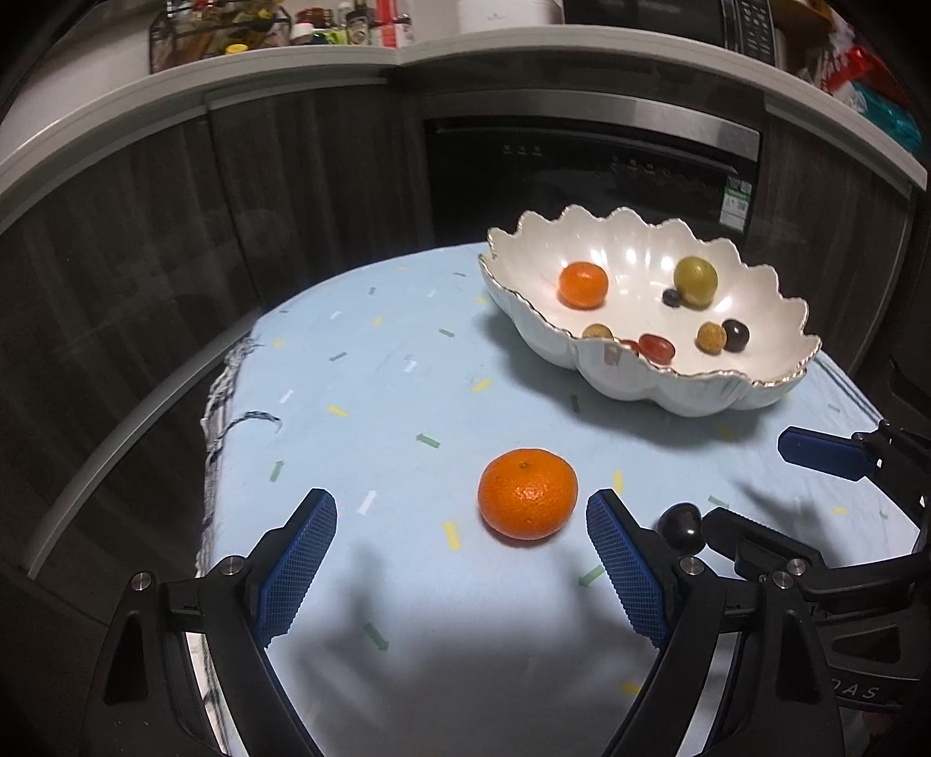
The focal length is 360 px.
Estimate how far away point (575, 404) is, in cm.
22.7
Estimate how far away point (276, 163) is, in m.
0.38
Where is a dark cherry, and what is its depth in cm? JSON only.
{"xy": [680, 524], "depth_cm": 13.9}
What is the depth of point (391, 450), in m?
0.21
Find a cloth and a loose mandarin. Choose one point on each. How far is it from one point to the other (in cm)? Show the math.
Cloth: at (373, 373), depth ≈ 25.9 cm
Loose mandarin: at (527, 494), depth ≈ 14.7 cm
Difference in the image plane ≈ 11.0 cm
Depth difference = 25.9 - 14.7 = 11.2 cm
Straight-line distance = sqrt(difference in the image plane^2 + depth difference^2) = sqrt(11.0^2 + 11.2^2) = 15.7 cm
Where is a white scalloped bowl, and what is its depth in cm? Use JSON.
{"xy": [697, 385], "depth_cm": 15.0}
